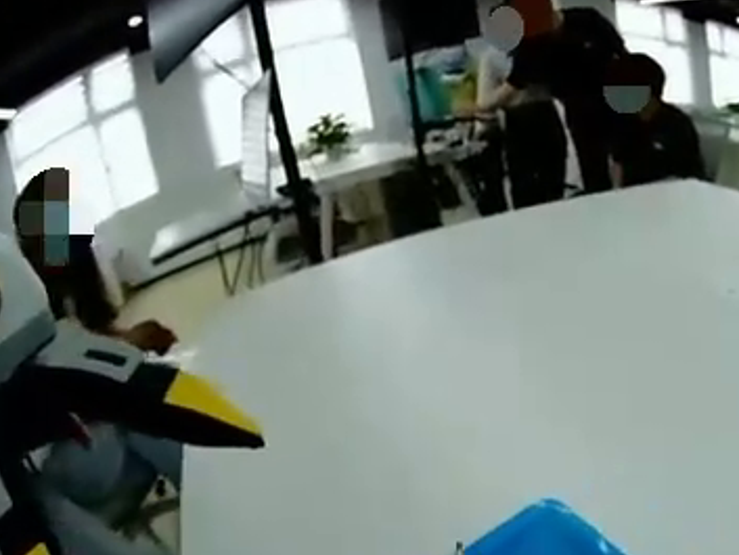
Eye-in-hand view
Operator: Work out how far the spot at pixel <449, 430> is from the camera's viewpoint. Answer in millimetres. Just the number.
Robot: 311
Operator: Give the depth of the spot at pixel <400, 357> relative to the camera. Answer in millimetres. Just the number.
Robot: 424
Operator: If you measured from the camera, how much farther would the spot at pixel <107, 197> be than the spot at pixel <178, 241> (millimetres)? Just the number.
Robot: 2994
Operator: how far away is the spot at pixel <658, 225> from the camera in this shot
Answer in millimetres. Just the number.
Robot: 631
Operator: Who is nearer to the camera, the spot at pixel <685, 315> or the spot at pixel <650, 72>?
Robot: spot at pixel <685, 315>
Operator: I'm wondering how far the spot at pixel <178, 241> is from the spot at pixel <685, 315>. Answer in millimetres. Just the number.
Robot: 784
